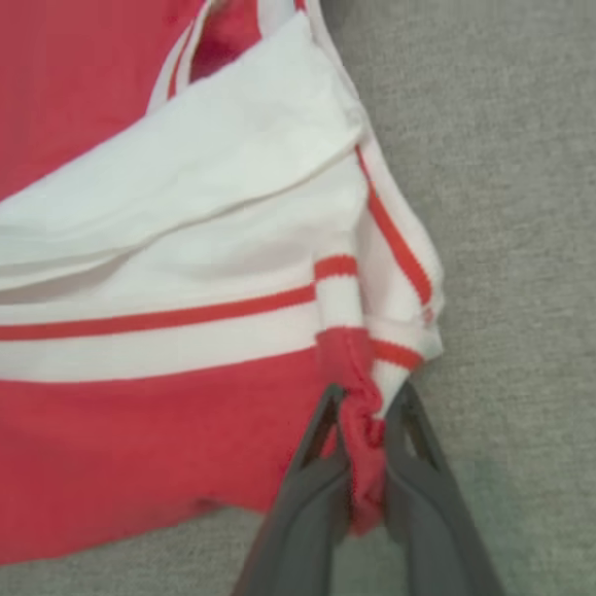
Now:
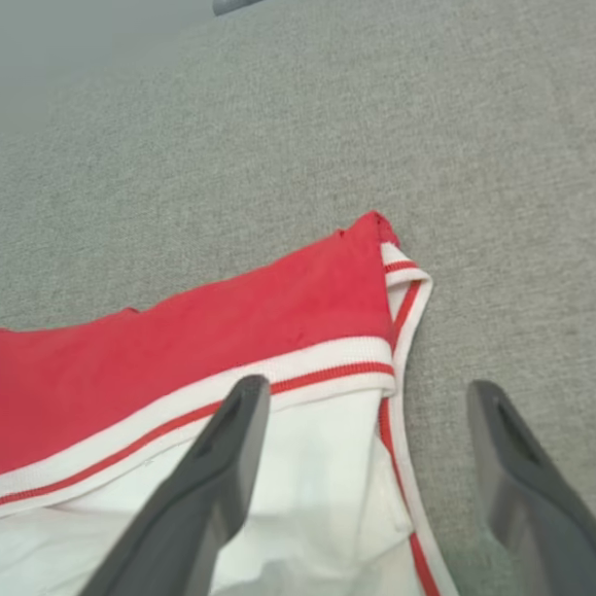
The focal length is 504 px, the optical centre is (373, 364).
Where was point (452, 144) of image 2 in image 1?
[492, 69]
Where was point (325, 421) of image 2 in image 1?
hidden
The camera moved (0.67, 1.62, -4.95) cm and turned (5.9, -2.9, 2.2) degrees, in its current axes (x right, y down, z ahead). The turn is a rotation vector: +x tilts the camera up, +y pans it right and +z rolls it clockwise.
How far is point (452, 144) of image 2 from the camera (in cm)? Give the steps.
Match in image 1: (492, 69)
Lens distortion: small
Without the rotation = (492, 69) rotated by (-5.9, 2.9, -2.2) degrees = (502, 127)
Disparity in x = 502 - 452 = 50 px
Pixels from centre = 502 - 373 = 129 px
Depth = (focal length * move right - pixels from centre * move ahead) / disparity = (504 * 0.67 - 129 * (-4.95)) / 50 = (337.68 - (-638.55)) / 50 = 976.23 / 50 = 19.5 cm
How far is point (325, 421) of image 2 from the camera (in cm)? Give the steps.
Match in image 1: hidden, so can't triangulate
Depth ≈ 14.4 cm
